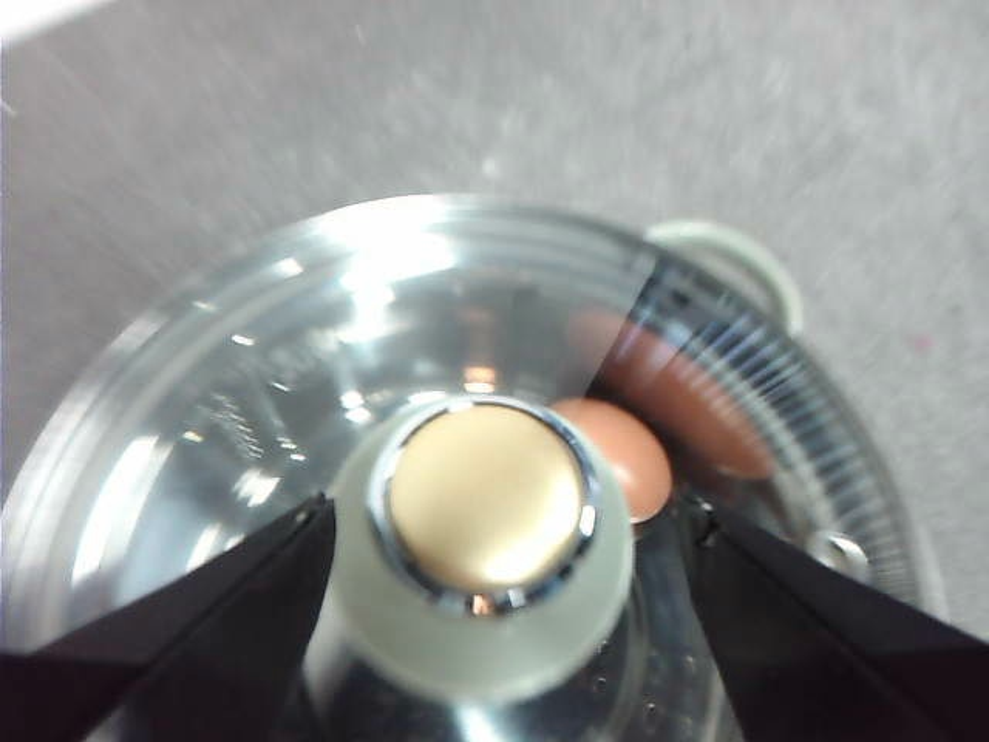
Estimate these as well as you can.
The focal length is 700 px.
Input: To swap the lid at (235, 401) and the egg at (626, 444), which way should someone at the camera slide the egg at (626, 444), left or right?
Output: left
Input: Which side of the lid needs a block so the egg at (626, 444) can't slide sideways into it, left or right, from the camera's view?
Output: right
